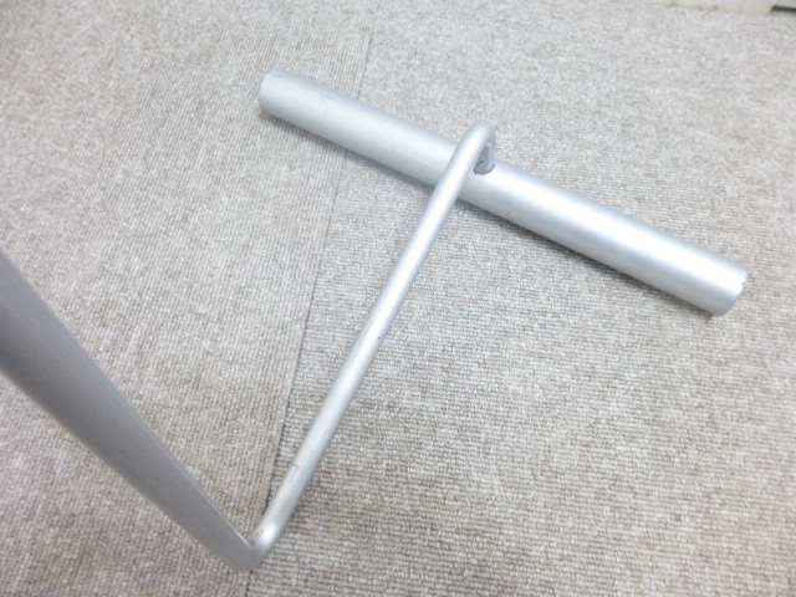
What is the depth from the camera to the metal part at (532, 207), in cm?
36.2
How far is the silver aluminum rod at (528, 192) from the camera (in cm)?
36.2
